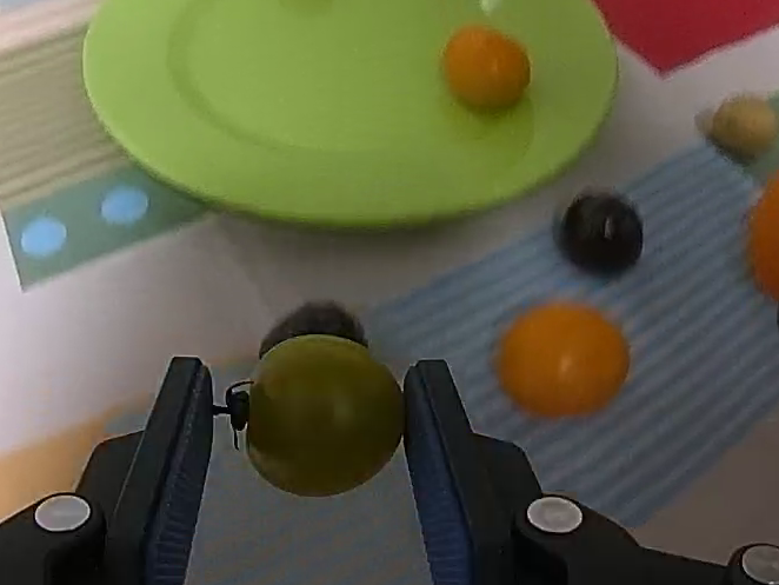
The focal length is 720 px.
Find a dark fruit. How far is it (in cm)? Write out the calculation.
Position in the image: (599, 231)
Opposite edges: (598, 192), (598, 276)
Apparent size = 276 - 192 = 84 px
True size ≈ 2.6 cm
Distance from the camera = focal length · true size / apparent size = 720 · 2.6 / 84 = 22.3 cm
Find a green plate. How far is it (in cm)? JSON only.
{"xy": [197, 117], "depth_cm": 26.1}
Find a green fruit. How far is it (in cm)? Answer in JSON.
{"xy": [326, 423], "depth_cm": 10.8}
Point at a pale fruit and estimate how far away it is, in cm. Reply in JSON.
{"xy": [743, 125], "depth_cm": 24.6}
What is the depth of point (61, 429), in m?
0.19
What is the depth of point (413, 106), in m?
0.27
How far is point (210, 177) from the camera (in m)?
0.23
